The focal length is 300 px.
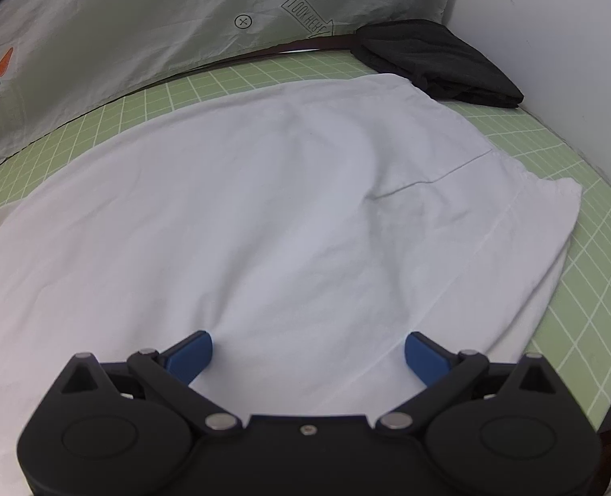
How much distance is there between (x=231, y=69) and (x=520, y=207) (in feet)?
1.552

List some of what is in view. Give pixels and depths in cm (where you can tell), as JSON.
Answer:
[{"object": "white garment", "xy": [288, 208], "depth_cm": 21.2}, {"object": "green grid mat", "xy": [565, 152]}]

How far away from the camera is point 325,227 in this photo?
193 mm

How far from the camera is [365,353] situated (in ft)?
0.484

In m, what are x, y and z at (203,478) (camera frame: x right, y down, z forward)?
(-0.018, 0.039, 0.038)

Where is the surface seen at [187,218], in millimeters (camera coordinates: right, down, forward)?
(-87, -22, 209)

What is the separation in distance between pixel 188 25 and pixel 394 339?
532 mm

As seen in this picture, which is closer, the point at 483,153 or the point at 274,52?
the point at 483,153

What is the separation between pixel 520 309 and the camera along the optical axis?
164 mm

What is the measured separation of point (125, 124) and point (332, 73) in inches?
12.59

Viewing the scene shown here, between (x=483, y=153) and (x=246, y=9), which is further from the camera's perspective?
(x=246, y=9)

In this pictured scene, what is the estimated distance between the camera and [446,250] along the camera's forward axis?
7.64 inches

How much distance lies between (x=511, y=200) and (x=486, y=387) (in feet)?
0.760

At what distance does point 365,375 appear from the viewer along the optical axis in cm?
14.0

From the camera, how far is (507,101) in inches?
15.73

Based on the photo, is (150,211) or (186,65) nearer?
(150,211)

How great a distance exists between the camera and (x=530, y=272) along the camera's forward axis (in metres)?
0.184

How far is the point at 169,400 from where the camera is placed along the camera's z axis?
6.0cm
